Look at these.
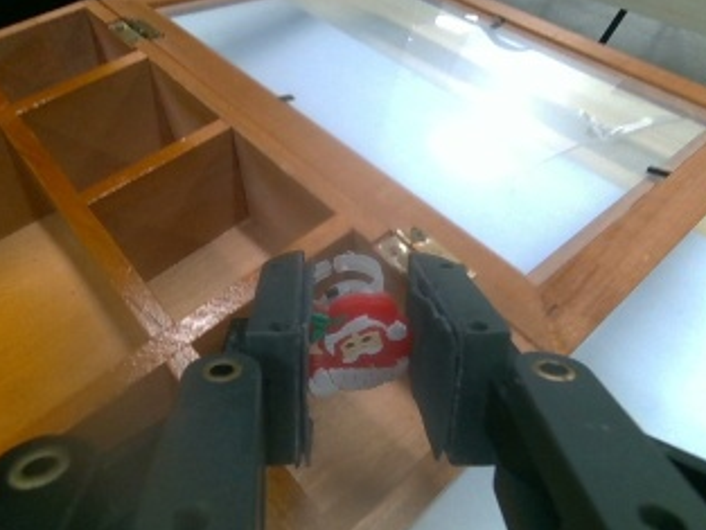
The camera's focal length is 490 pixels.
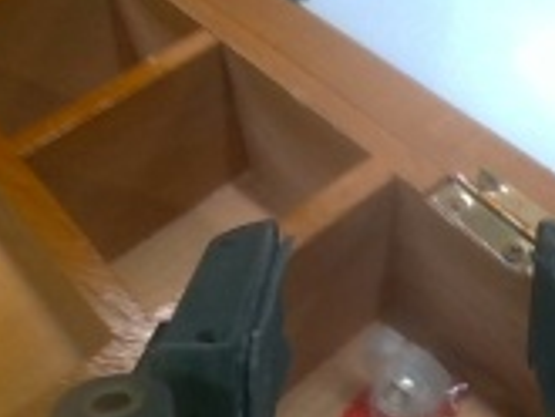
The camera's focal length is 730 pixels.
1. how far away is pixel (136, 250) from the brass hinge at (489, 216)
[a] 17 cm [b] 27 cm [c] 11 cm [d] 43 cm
c
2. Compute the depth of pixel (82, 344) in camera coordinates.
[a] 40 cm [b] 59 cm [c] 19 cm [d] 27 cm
c
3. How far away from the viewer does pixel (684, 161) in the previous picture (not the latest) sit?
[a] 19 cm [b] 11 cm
a
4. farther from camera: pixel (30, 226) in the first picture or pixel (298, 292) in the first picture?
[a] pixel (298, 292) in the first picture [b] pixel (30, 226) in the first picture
b
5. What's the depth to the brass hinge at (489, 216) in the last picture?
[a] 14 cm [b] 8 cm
a
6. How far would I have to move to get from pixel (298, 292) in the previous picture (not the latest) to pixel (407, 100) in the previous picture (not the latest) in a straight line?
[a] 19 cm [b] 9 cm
a
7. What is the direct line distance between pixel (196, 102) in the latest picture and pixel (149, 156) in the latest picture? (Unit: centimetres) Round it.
2 cm
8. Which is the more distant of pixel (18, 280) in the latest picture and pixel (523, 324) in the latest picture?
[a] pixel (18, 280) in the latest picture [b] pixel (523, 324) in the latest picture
a
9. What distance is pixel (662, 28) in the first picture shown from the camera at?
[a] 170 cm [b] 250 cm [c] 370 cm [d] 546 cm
a
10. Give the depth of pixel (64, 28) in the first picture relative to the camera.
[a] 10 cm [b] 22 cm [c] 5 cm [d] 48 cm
b
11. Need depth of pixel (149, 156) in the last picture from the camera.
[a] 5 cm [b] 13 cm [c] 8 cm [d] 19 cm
d
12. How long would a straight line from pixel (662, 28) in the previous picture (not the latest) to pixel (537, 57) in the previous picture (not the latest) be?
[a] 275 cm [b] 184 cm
b
